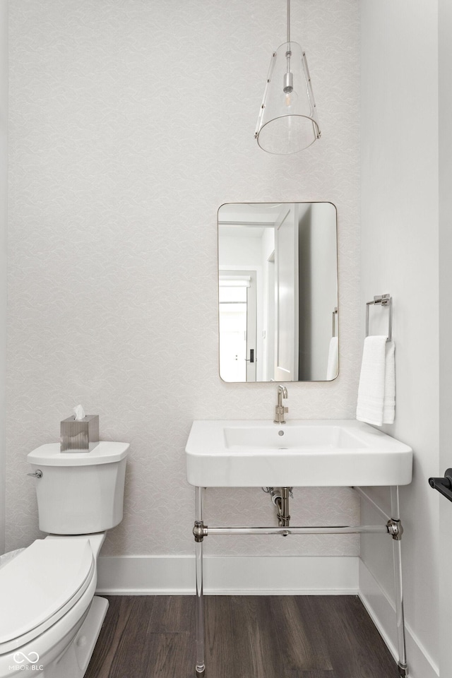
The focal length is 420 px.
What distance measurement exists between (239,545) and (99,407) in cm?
88

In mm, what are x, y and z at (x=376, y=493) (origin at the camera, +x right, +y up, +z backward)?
(610, -627, -1715)

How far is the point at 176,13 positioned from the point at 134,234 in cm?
100

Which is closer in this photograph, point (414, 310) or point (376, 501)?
point (414, 310)

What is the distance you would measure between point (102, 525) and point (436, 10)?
6.66ft

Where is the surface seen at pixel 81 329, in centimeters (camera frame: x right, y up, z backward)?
(-65, 4, -188)

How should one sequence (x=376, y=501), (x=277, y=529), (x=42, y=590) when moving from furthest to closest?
(x=376, y=501) → (x=277, y=529) → (x=42, y=590)

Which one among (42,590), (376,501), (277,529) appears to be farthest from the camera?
(376,501)

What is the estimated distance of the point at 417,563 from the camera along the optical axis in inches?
53.2

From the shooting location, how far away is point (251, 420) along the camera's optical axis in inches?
74.2

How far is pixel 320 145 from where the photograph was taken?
1.89 metres

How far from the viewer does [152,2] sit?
188cm

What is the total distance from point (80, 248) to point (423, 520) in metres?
1.70

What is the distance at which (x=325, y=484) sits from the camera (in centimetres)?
135

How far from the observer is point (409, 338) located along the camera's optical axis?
141cm

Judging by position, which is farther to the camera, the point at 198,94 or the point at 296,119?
the point at 198,94

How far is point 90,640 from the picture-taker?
1.50 m

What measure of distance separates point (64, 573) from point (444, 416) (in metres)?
1.16

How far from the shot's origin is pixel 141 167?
1.89 metres

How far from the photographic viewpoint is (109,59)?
188cm

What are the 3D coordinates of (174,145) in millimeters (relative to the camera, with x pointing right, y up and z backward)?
(-232, 867, -1887)

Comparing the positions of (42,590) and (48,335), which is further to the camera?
(48,335)

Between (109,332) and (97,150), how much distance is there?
2.68 feet
